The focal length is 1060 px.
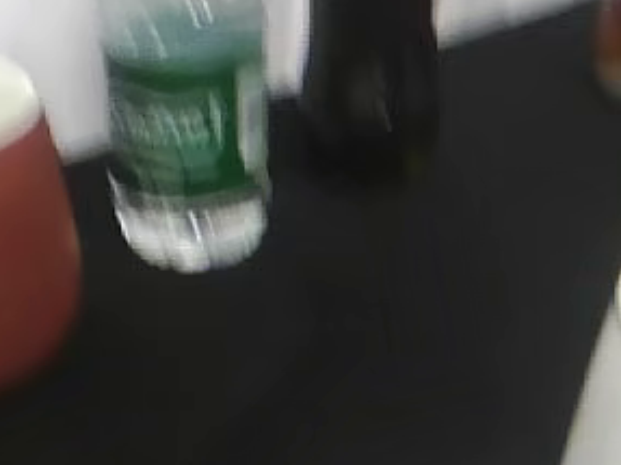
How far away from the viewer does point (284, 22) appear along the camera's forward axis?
0.498 m

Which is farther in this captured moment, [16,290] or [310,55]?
[310,55]

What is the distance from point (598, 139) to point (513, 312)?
144 millimetres

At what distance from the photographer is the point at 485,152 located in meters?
0.446

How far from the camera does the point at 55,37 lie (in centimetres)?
43.0

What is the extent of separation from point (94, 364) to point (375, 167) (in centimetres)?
15.2

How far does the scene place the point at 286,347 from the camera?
32.4cm

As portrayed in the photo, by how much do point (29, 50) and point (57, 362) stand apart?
16.2 centimetres

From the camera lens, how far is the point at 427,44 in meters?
0.409

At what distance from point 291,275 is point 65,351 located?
0.083 metres

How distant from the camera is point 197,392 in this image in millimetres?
302

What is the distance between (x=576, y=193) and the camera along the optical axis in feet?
1.367

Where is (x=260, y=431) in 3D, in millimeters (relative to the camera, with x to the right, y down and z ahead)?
(-14, 54, 288)

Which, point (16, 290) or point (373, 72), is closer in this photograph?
point (16, 290)

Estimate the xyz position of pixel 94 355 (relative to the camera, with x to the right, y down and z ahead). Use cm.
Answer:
(-6.5, 3.7, 31.6)

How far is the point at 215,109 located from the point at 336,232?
71 millimetres

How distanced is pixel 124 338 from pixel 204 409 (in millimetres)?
44

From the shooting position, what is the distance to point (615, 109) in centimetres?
48.7

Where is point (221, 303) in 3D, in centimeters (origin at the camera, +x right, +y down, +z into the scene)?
(-2.9, 2.3, 34.5)

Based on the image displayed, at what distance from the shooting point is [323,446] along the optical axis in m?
0.283

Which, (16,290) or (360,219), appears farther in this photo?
(360,219)
